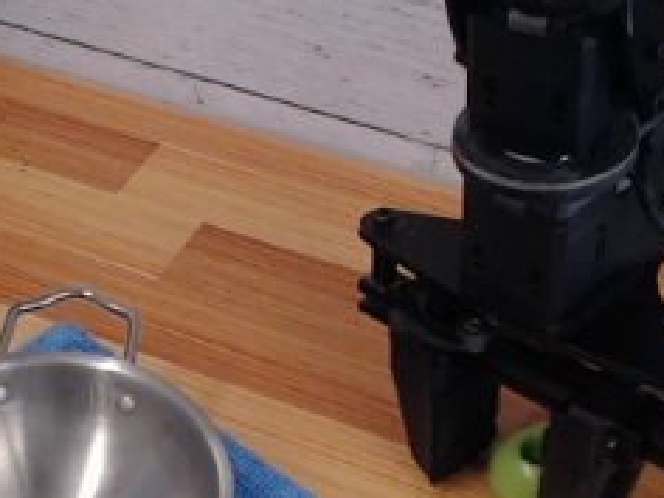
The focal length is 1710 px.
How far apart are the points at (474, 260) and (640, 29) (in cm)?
7.6
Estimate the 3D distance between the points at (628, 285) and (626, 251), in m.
0.010
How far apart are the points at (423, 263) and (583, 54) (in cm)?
8.4
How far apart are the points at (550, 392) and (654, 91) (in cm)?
8.5
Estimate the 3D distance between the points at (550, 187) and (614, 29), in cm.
3.5
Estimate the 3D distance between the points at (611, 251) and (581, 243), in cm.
1.6
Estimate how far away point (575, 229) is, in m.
0.375
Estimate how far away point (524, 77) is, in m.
0.356
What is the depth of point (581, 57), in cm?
34.5
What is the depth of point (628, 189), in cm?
38.4
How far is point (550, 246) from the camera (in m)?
0.377
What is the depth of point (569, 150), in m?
0.361
